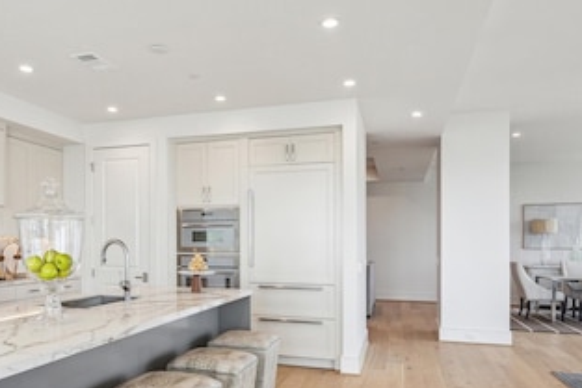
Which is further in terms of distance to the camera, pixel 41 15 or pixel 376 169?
pixel 376 169

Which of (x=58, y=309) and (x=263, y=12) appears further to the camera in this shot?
(x=263, y=12)

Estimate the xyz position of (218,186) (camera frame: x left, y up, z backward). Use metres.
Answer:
(0.79, 0.06, -5.04)

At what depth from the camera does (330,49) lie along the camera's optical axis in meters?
3.57

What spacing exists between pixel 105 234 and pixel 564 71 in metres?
4.77

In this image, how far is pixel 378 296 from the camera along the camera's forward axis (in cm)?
1072

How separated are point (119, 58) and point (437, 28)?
2.16m

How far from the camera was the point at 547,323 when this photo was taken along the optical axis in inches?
298

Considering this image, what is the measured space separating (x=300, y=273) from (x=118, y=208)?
2.13 metres

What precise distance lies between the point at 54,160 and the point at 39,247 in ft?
11.6

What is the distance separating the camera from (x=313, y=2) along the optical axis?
293cm

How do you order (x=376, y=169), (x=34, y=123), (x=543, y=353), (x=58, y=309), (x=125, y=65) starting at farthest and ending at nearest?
(x=376, y=169)
(x=543, y=353)
(x=34, y=123)
(x=125, y=65)
(x=58, y=309)

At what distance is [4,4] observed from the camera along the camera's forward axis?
2739 millimetres

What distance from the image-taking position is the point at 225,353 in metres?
2.64

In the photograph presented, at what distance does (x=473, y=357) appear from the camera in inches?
210

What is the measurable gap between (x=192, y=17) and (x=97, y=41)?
0.75 m

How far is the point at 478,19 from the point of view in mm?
3239

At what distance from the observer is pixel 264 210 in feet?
16.0

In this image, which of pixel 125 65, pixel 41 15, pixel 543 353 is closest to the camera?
pixel 41 15

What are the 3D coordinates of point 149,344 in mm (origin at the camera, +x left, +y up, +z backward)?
(831, -882, -2635)

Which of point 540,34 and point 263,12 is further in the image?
point 540,34

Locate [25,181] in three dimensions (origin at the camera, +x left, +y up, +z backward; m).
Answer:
(2.80, 0.13, -4.78)

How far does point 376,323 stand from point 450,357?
2373mm
